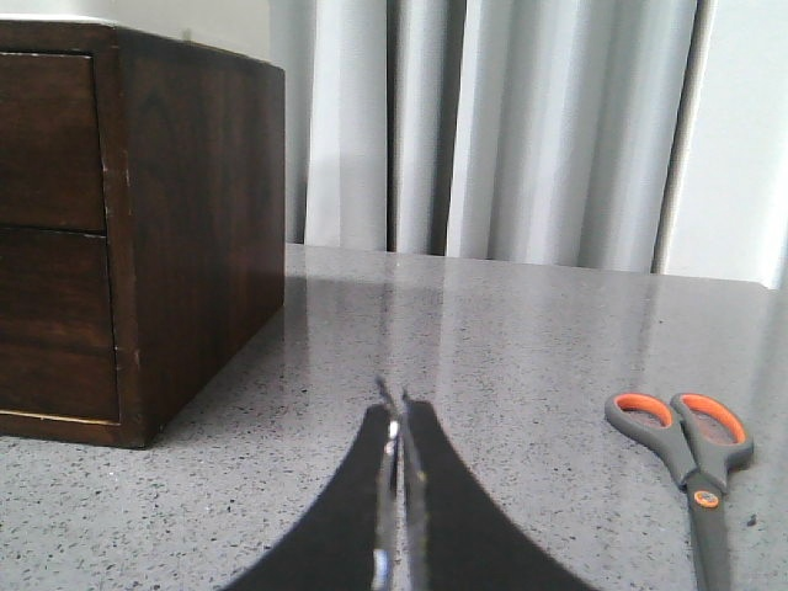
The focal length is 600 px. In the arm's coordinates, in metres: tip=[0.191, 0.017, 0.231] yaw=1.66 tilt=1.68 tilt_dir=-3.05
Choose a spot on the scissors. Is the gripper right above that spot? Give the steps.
Scissors: pixel (692, 454)
Where the gripper would land: below the image
Error right in the image ≈ 0.166 m
Error up in the image ≈ 0.192 m
Image right, in the arm's axes = (cos(yaw), sin(yaw)) = (cos(1.66), sin(1.66)) = (-0.089, 0.996)
Image up, in the arm's axes = (-sin(yaw), cos(yaw)) = (-0.996, -0.089)
Move = error right × image right + error up × image up = 0.166 × (-0.089, 0.996) + 0.192 × (-0.996, -0.089) = (-0.206, 0.148) m
Target = tip + move = (0.191, 0.017) + (-0.206, 0.148) = (-0.015, 0.165) m
Distance to move = √((-0.206)² + 0.148²) = 0.254 m
Lined up (within 0.02 m)? 0.254 ≥ 0.02, so no
